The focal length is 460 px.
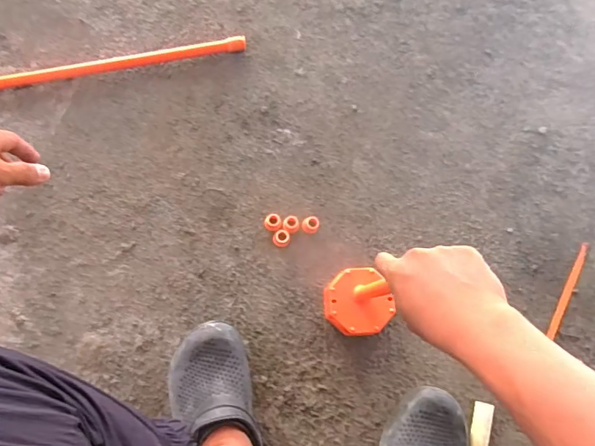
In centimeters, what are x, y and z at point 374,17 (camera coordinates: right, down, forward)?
(14.2, -38.3, 86.0)

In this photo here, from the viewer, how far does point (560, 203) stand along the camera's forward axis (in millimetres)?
800

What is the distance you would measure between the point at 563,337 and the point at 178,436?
23.51 inches

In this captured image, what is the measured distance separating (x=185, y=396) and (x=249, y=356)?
0.372 ft

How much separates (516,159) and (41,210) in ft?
2.630

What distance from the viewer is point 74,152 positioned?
75.8 cm

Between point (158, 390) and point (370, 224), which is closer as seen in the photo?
point (158, 390)

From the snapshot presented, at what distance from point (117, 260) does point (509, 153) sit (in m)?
0.679

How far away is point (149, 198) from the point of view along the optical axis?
0.751 metres

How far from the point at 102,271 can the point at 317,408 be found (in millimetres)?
400

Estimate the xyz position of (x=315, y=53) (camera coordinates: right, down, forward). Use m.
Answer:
(0.032, -0.306, 0.828)

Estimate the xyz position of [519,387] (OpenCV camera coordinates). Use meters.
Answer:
(0.146, 0.109, 0.310)

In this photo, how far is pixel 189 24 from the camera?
0.833 m

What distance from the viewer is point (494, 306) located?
353mm

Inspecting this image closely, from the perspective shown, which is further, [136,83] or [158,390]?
[136,83]

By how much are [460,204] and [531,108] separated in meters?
0.216

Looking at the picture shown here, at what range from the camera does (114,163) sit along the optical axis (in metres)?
0.761

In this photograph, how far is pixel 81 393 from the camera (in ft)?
1.060

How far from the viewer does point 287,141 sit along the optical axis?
792 mm

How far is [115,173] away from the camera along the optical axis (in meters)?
0.756
